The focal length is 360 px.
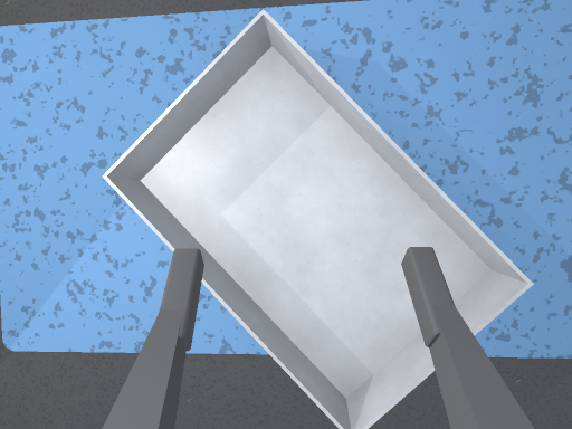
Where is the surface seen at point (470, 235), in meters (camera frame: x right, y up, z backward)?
(0.147, -0.016, -0.284)

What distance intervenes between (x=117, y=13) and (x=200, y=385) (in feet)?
1.20

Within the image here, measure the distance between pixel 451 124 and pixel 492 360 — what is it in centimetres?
21.6

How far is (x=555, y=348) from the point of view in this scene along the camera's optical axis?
31.8cm

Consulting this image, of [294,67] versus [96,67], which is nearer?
[294,67]

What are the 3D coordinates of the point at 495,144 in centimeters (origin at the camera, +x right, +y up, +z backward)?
(18.5, 6.2, -31.6)

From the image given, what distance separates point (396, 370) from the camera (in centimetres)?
30.5

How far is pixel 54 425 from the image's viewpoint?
0.36m

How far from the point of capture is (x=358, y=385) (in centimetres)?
33.0

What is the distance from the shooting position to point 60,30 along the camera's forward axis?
13.64 inches

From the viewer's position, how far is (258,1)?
0.33m

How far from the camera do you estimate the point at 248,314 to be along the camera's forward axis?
301 mm

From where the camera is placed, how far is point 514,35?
0.31m

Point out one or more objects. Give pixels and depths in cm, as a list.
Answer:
- bin (308, 222): 32.9 cm

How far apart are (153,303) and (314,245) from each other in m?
0.17

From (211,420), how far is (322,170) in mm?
263
